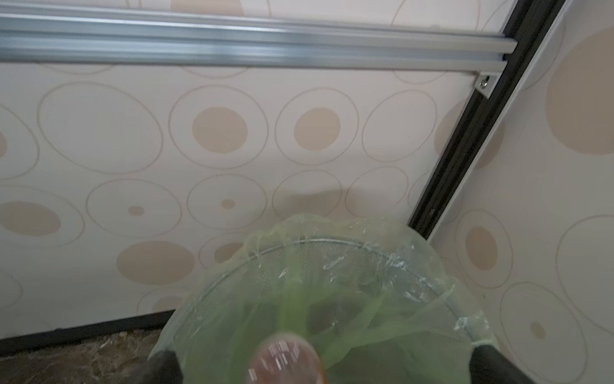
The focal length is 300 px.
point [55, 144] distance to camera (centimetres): 31.6
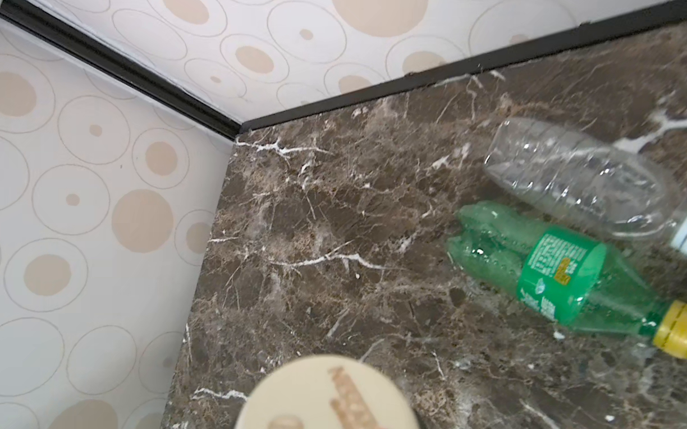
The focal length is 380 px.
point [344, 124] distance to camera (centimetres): 53.2
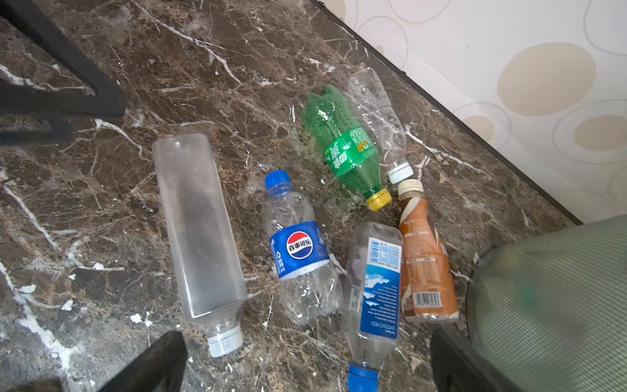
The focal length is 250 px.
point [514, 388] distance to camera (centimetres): 6.5
